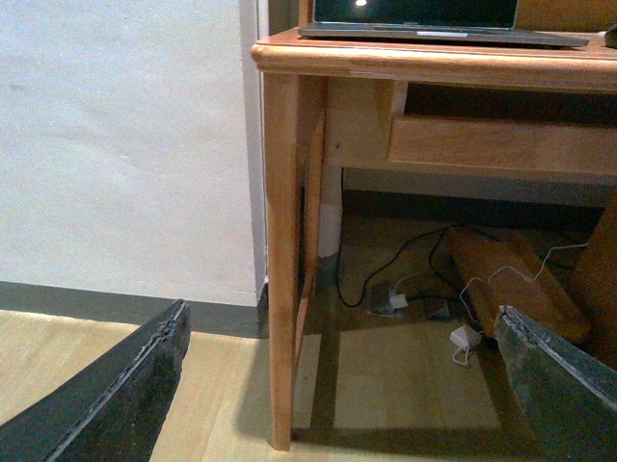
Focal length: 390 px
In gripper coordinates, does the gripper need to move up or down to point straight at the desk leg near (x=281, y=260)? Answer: down
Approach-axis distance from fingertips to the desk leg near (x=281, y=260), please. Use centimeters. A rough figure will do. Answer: about 36 centimeters
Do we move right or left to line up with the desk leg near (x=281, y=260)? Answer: left
